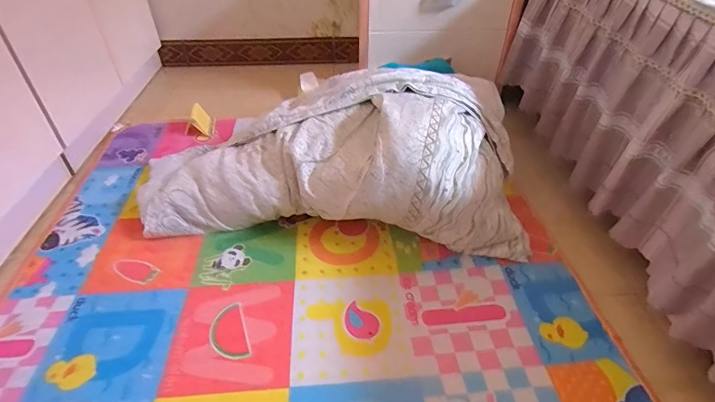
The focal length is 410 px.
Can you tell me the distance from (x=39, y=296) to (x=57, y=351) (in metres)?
0.173

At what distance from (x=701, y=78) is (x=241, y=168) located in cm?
84.3

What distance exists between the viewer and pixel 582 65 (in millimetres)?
981

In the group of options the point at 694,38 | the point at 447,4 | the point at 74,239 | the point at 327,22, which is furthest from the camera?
the point at 327,22

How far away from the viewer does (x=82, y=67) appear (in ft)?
3.712

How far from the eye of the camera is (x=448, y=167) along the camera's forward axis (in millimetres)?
738

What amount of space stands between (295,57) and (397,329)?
1255 millimetres

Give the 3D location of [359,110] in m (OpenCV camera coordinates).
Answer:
(0.005, -0.194, 0.869)

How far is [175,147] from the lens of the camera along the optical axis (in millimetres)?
1226

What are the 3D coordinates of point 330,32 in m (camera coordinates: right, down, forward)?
(-0.106, -0.673, 1.619)

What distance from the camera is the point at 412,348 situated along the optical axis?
708mm

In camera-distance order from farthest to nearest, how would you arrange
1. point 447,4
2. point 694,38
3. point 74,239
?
point 447,4 → point 74,239 → point 694,38

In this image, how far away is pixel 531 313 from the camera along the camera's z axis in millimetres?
776

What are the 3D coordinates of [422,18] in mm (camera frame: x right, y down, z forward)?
(198, -554, 1228)

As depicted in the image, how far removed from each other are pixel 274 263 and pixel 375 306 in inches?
9.22

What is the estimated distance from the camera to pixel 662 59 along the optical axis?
28.97 inches

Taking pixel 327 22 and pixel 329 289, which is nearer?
pixel 329 289

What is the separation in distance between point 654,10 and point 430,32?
2.011 ft

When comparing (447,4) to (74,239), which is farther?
(447,4)

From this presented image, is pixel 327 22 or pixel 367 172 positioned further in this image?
pixel 327 22

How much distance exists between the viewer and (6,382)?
26.29 inches

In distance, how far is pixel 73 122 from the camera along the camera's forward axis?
3.582 ft

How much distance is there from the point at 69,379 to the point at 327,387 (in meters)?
0.430
